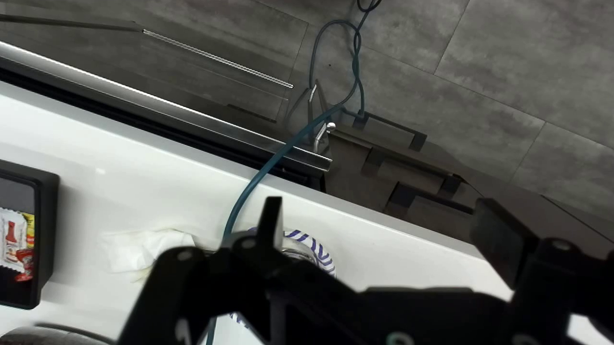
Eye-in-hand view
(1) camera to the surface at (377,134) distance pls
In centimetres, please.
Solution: 103.5 cm.
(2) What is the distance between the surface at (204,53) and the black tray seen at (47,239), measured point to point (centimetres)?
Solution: 89.6 cm.
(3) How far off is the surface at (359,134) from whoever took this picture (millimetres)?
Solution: 868 mm.
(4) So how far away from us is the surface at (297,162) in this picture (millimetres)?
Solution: 468 mm.
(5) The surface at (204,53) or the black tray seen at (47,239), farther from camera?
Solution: The surface at (204,53).
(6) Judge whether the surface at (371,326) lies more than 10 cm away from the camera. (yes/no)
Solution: No.
